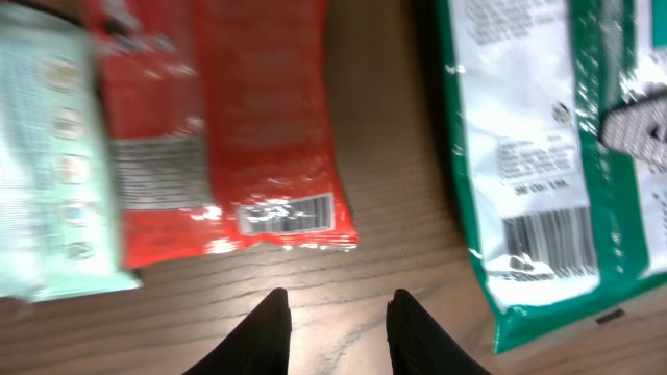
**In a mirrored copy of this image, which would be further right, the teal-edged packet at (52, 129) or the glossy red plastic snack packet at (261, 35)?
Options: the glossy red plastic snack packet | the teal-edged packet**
the teal-edged packet

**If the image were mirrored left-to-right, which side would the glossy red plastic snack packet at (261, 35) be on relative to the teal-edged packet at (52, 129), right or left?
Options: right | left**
left

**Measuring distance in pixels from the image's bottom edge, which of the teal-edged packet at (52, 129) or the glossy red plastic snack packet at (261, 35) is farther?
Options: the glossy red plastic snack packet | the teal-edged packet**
the glossy red plastic snack packet

